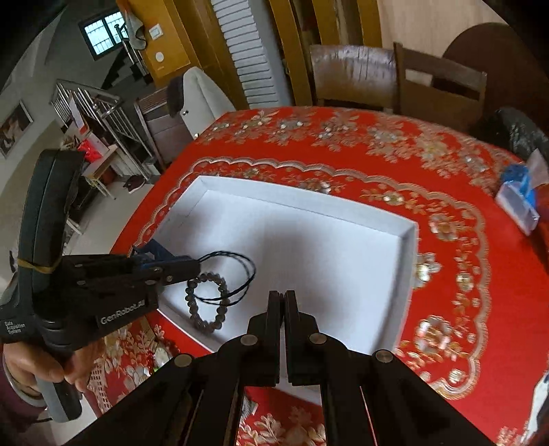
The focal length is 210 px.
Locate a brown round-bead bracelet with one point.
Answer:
(206, 302)

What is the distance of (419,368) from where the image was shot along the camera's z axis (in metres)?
0.15

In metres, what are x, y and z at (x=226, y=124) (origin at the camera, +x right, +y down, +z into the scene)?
(-0.138, -0.326, 0.503)

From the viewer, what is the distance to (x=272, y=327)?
8.9 cm

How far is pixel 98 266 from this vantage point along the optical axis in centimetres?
12.5

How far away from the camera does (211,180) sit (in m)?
0.33

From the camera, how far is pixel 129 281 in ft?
0.34

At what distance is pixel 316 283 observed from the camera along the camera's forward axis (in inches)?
8.93

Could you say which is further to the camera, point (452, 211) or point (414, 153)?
point (414, 153)

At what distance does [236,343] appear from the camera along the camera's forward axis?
0.250 feet

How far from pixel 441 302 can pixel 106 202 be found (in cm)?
317.1

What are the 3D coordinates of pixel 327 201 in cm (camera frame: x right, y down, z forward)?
(6.3, -5.2, 25.3)

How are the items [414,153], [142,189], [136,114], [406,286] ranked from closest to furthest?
[406,286]
[414,153]
[136,114]
[142,189]

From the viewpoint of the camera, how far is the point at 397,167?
0.966 ft

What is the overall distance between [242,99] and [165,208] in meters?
0.92

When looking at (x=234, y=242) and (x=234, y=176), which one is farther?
(x=234, y=176)

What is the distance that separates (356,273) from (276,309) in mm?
149

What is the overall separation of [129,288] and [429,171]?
1.367 ft
